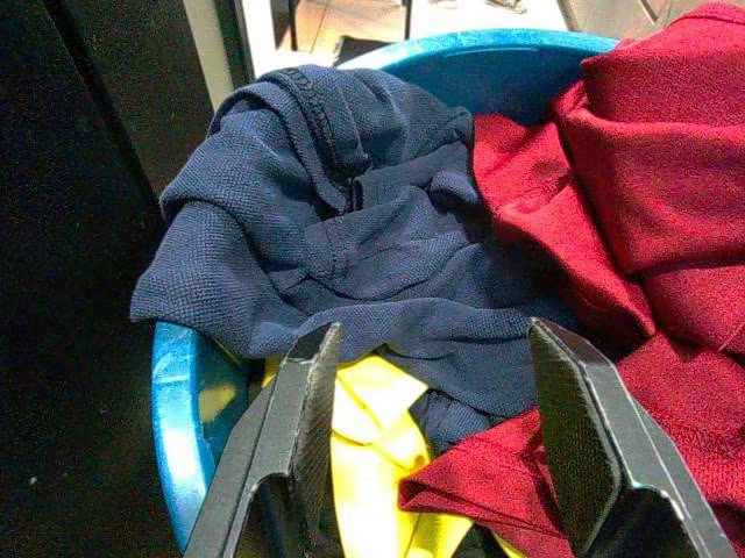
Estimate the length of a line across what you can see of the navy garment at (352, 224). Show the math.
Actual span ≈ 15.1 cm
Edges: (178, 175), (539, 278)
Span in the image = √((539 − 178)² + (278 − 175)²) = 375 px
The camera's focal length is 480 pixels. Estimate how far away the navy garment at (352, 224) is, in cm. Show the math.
Distance from the camera = focal length × actual span ÷ span in the image = 480 × 15.1 ÷ 375 = 19.3 cm
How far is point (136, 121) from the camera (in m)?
0.235
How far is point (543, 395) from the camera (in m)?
0.099
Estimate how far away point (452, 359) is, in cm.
21.1
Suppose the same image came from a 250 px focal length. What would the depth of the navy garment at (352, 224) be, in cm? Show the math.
Distance from the camera = focal length × actual span ÷ span in the image = 250 × 15.1 ÷ 375 = 10.1 cm
